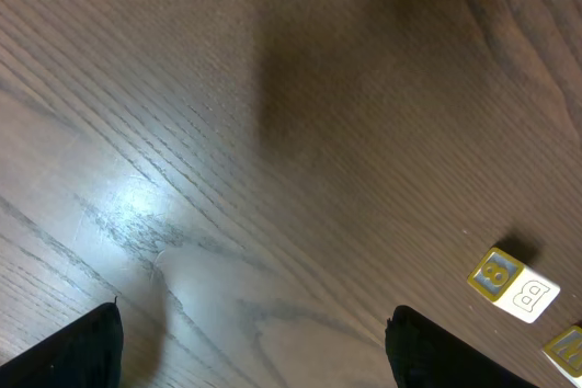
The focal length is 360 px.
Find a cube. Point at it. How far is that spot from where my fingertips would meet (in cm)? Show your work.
Where the fingertips would meet: at (252, 324), depth ≈ 9.5 cm
Cube: at (517, 289), depth ≈ 20.9 cm
Ahead = object depth − fingertip depth = 20.9 − 9.5 = 11.4 cm
Right of the fingertips ≈ 15.7 cm
Down from the fingertips ≈ 2.1 cm
Distance = √(ahead² + right² + down²) = √(11.4² + 15.7² + 2.1²) = 19.5 cm
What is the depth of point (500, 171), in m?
0.221
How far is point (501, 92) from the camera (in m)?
0.208
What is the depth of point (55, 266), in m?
0.227
